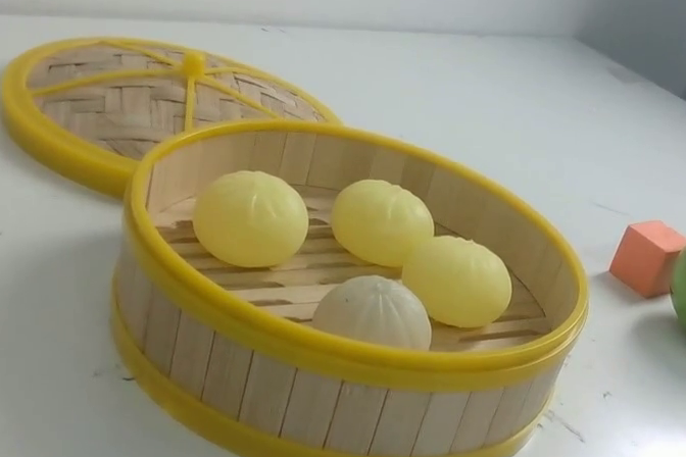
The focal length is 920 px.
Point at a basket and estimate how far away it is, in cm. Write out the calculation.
Position in the image: (343, 410)
Opposite edges: (122, 243), (559, 368)
Apparent size = sqrt((559 - 122)^2 + (368 - 243)^2) = 455 px
Real size ≈ 19.6 cm
Depth = focal length * real size / apparent size = 920 * 19.6 / 455 = 39.6 cm
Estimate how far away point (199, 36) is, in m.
0.78
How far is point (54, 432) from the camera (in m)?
0.36
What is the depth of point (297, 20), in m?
0.87
